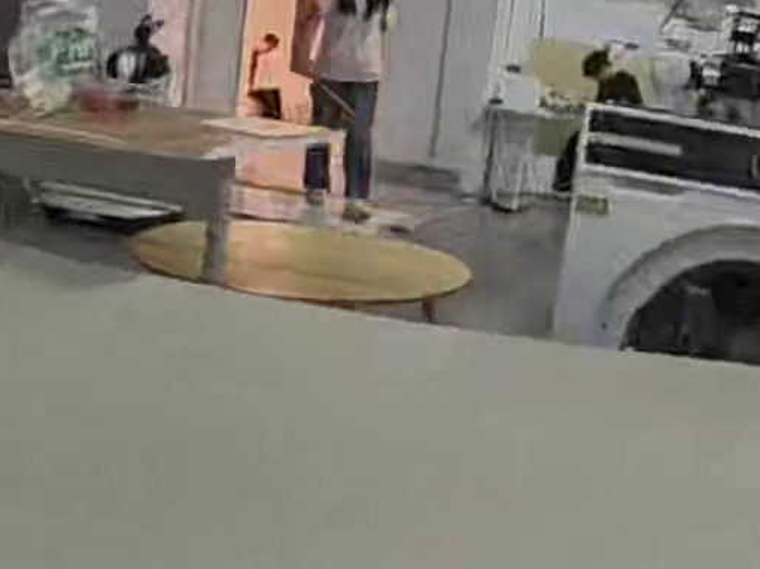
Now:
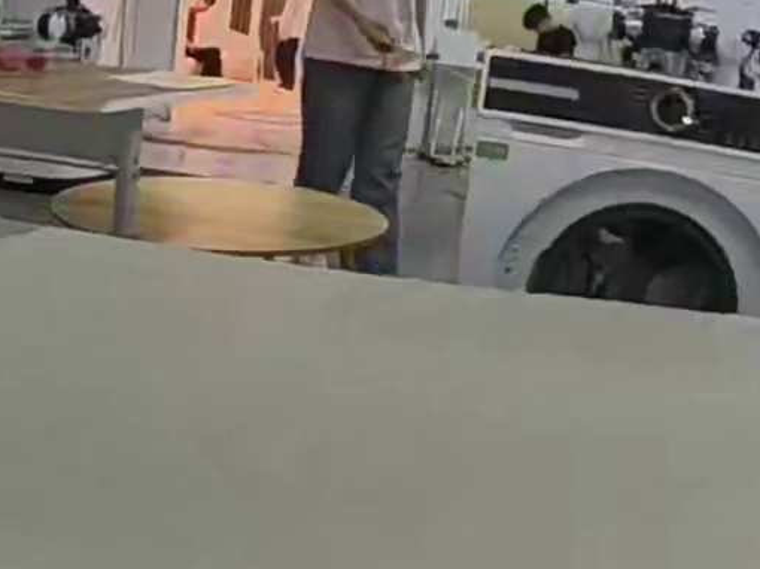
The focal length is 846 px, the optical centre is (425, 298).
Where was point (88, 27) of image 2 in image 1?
[157, 67]
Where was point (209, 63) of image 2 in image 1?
[269, 104]
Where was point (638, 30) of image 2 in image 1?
[715, 80]
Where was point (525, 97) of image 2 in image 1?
[626, 152]
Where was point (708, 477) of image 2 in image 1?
out of view
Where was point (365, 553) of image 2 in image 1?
out of view
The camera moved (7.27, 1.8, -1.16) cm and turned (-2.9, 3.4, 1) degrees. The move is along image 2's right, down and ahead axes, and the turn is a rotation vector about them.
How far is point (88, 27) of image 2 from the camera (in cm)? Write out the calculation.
Match in image 1: (157, 67)
Lens distortion: too large to triangulate
Depth ≈ 356.3 cm
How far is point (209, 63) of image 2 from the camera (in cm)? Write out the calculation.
Match in image 1: (269, 104)
Lens distortion: too large to triangulate
Depth ≈ 672.8 cm
